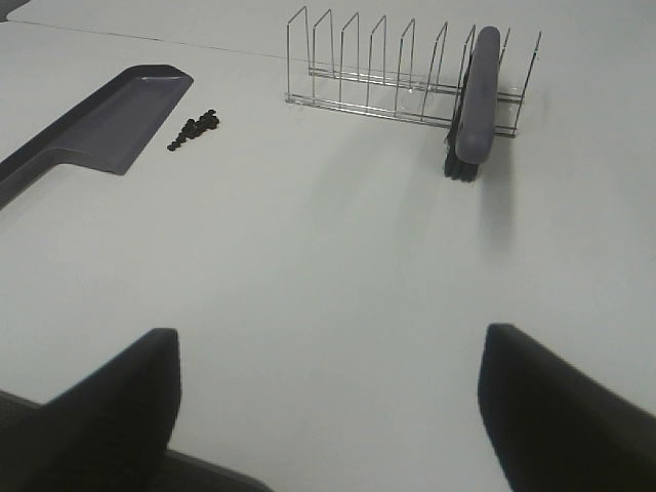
* **the brush at (477,103) offset from gripper (L/R):** right by 13.2 centimetres
* **fingertip approach distance the brush at (477,103):** 33.7 centimetres
